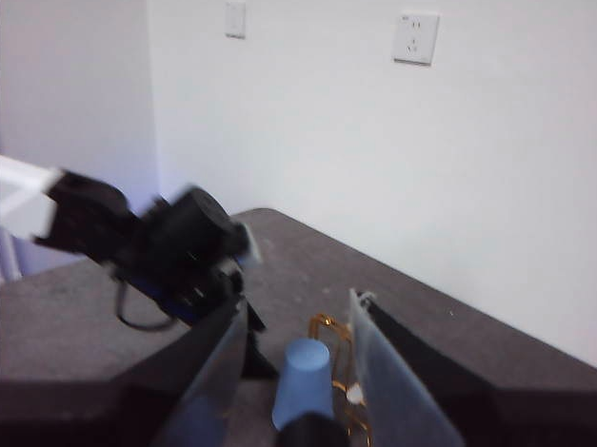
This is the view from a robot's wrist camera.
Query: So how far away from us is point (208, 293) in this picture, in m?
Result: The depth is 0.396 meters.
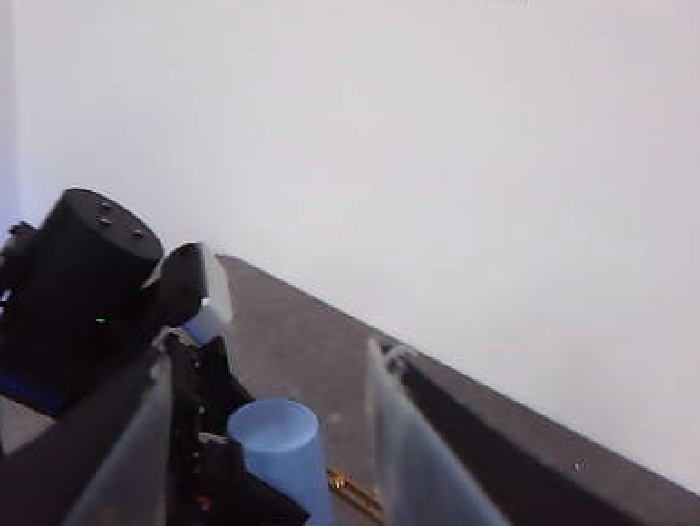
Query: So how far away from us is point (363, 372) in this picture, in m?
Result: The depth is 0.985 meters.
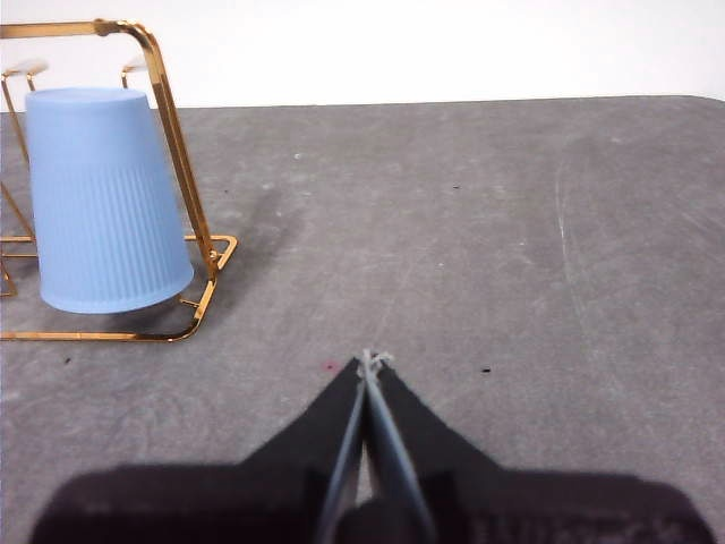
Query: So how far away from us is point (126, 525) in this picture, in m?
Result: The depth is 0.052 meters.
